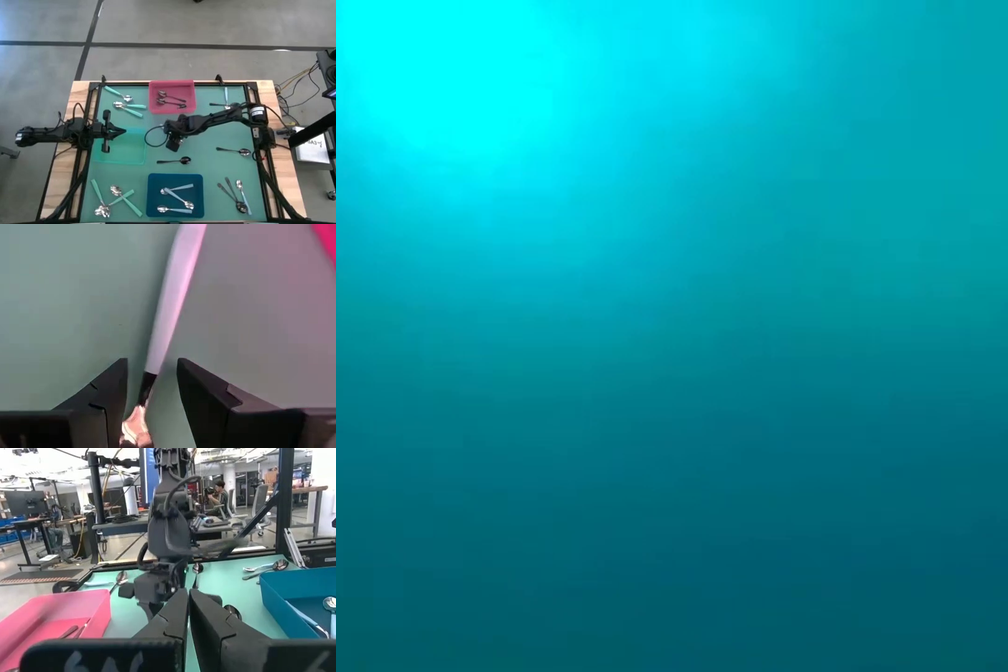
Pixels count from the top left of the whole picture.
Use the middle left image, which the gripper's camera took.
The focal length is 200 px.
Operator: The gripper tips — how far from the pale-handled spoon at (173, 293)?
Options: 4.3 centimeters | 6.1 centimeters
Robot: 4.3 centimeters
